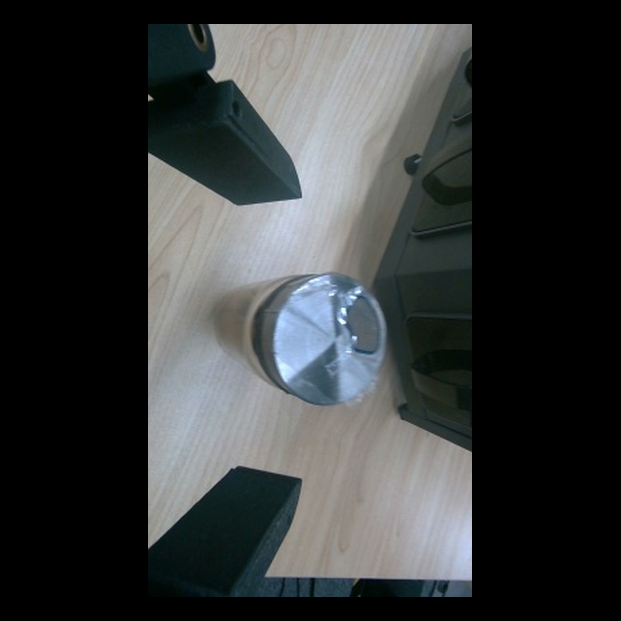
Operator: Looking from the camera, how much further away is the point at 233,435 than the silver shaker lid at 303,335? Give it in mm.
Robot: around 93 mm
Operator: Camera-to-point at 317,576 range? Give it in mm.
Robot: around 240 mm
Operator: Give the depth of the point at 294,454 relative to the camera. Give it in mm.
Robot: around 227 mm
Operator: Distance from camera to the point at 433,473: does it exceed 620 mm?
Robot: no
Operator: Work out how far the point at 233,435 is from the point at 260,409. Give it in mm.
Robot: around 25 mm
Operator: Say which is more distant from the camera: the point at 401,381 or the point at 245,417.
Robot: the point at 401,381
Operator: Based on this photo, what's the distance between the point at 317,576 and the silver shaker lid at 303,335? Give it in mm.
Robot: around 244 mm
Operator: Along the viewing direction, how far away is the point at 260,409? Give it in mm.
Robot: around 215 mm
